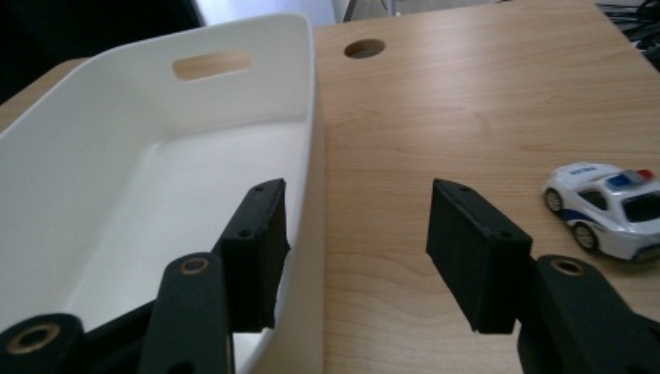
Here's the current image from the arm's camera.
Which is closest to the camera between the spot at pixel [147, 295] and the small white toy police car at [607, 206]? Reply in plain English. In this photo, of the spot at pixel [147, 295] and the small white toy police car at [607, 206], the one closer to the camera is the small white toy police car at [607, 206].
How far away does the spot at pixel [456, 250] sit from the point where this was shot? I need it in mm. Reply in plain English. The distance from the camera to the spot at pixel [456, 250] comes out to 86 mm.
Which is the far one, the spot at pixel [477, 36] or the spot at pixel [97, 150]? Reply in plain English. Given the spot at pixel [477, 36] and the spot at pixel [97, 150], the farther one from the lens is the spot at pixel [477, 36].
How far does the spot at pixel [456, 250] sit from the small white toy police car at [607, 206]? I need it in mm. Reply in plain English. The 3D distance between the small white toy police car at [607, 206] and the spot at pixel [456, 250] comes to 137 mm.
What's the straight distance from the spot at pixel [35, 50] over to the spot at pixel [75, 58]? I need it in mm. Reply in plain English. In the real scene, the spot at pixel [35, 50] and the spot at pixel [75, 58] are separated by 128 mm, point to point.
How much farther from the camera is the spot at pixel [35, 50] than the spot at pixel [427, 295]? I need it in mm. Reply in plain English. From the viewpoint, the spot at pixel [35, 50] is farther than the spot at pixel [427, 295] by approximately 948 mm.
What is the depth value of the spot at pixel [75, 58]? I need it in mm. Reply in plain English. From the lens, the spot at pixel [75, 58] is about 1254 mm away.
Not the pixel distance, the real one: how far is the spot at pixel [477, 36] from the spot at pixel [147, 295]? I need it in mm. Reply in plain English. The vector from the spot at pixel [477, 36] to the spot at pixel [147, 295] has a length of 397 mm.
